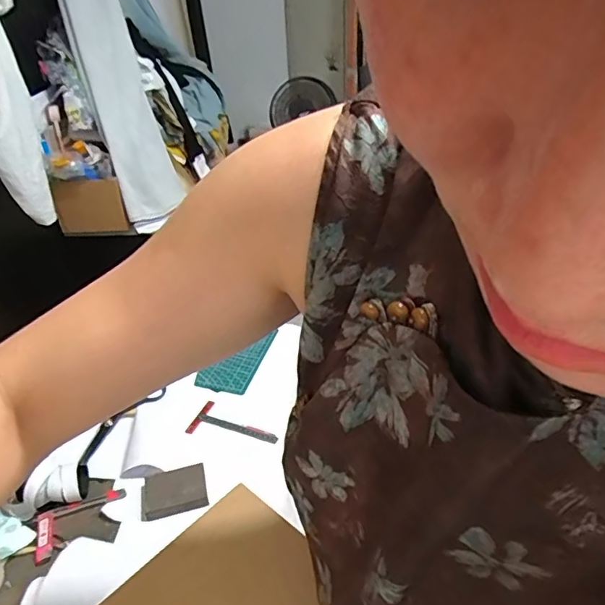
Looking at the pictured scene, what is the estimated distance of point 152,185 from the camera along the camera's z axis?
5.323 feet

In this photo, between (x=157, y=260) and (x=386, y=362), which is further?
(x=157, y=260)

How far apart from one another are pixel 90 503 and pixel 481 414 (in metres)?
0.80

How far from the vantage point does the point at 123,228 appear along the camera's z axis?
1.49 m

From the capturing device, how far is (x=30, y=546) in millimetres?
756

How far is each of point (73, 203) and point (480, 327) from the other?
1.42m

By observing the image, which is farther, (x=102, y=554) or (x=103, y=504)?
(x=103, y=504)

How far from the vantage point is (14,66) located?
45.74 inches

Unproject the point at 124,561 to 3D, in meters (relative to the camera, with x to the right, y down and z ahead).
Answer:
(-0.258, 0.377, 0.733)

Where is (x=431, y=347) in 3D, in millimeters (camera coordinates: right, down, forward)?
(56, 19, 220)

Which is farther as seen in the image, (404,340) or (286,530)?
(286,530)

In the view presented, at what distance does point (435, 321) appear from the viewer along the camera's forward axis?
0.22 meters

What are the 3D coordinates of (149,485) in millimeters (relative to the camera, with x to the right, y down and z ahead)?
(-249, 297, 821)

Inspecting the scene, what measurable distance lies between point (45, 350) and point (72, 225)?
1.24 m

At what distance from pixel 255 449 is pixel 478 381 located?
0.76 meters

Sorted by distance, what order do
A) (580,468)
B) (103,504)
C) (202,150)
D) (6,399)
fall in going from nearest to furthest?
(580,468)
(6,399)
(103,504)
(202,150)

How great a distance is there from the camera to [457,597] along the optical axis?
0.23m

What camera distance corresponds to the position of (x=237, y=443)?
0.91 m

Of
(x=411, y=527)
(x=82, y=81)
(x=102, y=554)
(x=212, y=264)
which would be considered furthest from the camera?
(x=82, y=81)

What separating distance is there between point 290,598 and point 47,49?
147.1 centimetres

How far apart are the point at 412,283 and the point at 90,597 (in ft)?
2.31

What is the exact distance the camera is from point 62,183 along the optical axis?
1.36 m

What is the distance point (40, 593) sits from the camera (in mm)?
656
